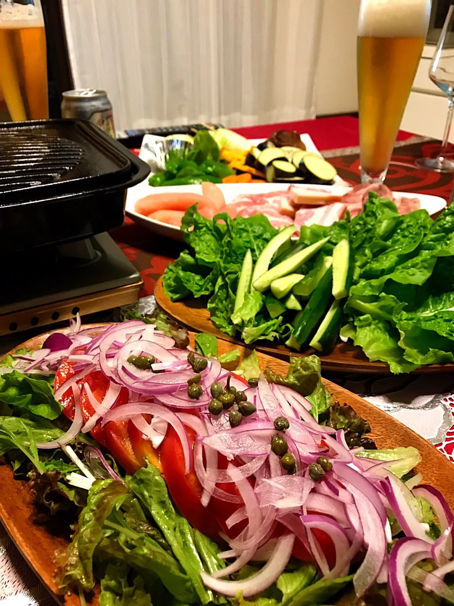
| which farther the cucumber stick at <314, 310> vs the sliced tomato wedge at <185, 485> | cucumber stick |
| the white oval plate at <247, 187> distance from lens (cm) | 78 |
| the red onion slice at <259, 577> distance to camera (cm) | 38 |
| distance camera to the point at <259, 295> (cm) | 54 |
| distance between the sliced tomato wedge at <185, 485> and the red onion slice at <259, 577> (cm) | 7 |
